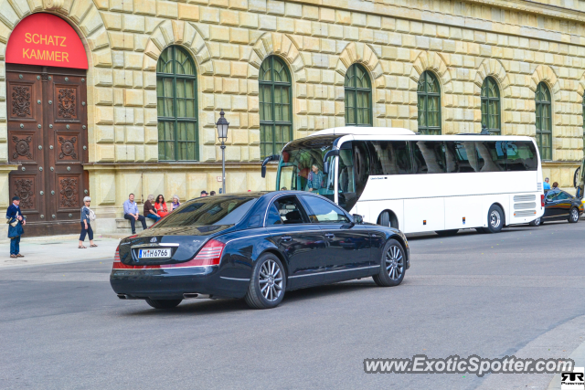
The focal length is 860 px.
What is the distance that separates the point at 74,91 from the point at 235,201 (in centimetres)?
1768

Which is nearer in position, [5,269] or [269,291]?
[269,291]

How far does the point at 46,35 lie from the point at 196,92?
5846mm

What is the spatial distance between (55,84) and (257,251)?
18.4m

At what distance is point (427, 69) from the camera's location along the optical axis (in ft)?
126

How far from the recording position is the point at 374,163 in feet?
80.6

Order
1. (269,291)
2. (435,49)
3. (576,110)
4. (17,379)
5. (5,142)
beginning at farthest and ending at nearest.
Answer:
1. (576,110)
2. (435,49)
3. (5,142)
4. (269,291)
5. (17,379)

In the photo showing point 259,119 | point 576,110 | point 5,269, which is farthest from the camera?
point 576,110

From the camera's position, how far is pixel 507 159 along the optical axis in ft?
96.4

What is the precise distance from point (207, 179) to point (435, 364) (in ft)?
78.2

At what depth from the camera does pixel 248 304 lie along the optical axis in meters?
10.8

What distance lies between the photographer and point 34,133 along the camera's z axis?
2658 centimetres

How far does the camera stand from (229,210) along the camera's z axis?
1106 centimetres

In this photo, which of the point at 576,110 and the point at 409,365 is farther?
the point at 576,110

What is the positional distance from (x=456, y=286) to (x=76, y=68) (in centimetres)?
1821

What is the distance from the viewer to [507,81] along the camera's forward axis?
4200 centimetres

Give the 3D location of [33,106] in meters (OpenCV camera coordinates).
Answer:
(-8.01, -2.74, 26.61)

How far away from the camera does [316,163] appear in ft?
78.9

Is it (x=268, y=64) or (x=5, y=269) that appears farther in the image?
(x=268, y=64)

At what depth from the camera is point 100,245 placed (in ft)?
80.7

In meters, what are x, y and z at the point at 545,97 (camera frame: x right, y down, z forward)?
(13.17, -5.10, 44.88)

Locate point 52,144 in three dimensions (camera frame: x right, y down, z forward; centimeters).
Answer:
(-754, -158, 2705)

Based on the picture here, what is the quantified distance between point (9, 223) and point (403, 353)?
15.7 meters
